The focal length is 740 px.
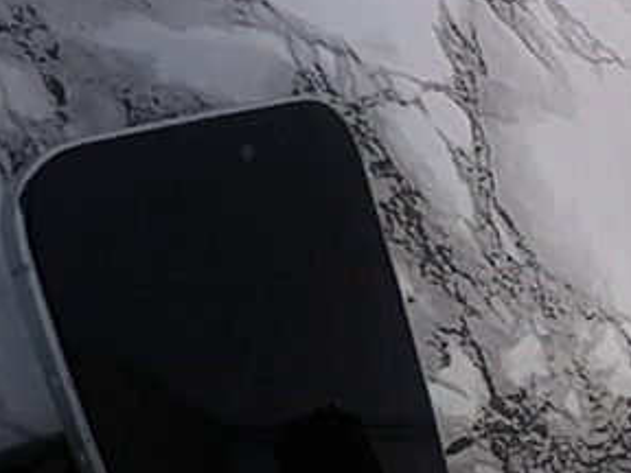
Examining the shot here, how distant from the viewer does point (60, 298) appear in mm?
96

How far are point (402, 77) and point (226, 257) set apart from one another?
7.0cm

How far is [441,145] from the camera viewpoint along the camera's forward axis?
6.61 inches

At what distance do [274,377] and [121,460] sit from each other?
0.099 feet

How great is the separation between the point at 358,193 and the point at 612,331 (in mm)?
103

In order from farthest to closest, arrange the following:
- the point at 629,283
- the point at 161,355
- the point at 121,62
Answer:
the point at 629,283 > the point at 121,62 > the point at 161,355

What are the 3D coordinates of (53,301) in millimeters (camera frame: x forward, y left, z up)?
(96, 35, -9)

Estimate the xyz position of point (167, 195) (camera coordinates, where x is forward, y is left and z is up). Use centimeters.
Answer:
(11.0, 2.2, 0.6)

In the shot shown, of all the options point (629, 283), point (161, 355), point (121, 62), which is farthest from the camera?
point (629, 283)

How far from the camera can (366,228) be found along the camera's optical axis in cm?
13.8

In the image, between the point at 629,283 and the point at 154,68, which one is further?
the point at 629,283

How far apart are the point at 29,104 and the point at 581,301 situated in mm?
147

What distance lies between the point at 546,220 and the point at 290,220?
8.8cm

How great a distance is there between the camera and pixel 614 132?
8.28 inches

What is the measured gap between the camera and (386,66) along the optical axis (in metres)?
0.162

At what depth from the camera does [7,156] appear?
114 mm

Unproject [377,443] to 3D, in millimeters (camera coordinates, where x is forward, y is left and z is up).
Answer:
(131, -12, -38)

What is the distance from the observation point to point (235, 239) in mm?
118

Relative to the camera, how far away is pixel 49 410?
0.113 meters

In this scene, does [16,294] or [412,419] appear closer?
[16,294]

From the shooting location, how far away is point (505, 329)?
17.3 cm

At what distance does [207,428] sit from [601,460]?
0.130 meters
